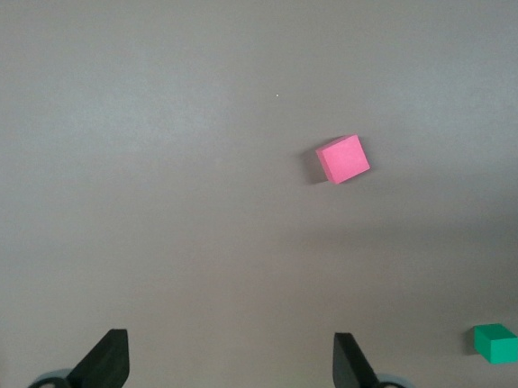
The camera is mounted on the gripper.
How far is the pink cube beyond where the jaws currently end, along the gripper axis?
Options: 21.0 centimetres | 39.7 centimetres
39.7 centimetres

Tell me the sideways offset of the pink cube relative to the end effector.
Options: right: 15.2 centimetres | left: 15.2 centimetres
right: 15.2 centimetres

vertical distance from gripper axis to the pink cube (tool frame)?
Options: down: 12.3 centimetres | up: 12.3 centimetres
up: 12.3 centimetres

